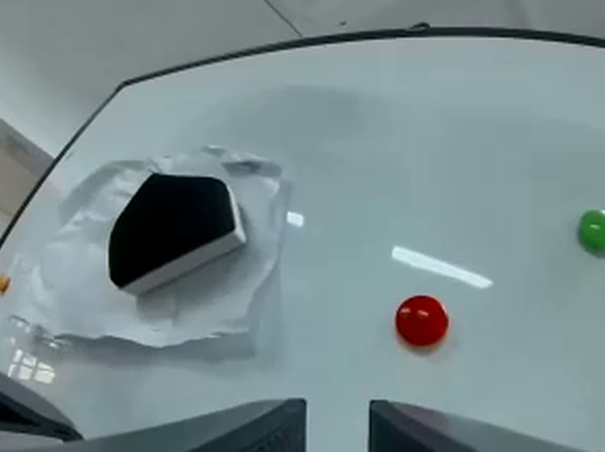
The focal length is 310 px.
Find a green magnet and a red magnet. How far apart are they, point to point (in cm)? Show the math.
Green magnet: at (601, 228), depth: about 16.8 cm
Red magnet: at (420, 319), depth: about 17.1 cm
Gap in the image plane: about 13.6 cm
Depth gap = 17.1 - 16.8 = 0.3 cm
Distance = sqrt(gap in the image plane^2 + depth gap^2) = sqrt(13.6^2 + 0.3^2) = 13.6 cm
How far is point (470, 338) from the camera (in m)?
0.17
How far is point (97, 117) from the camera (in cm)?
50.7
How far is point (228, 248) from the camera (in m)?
0.23
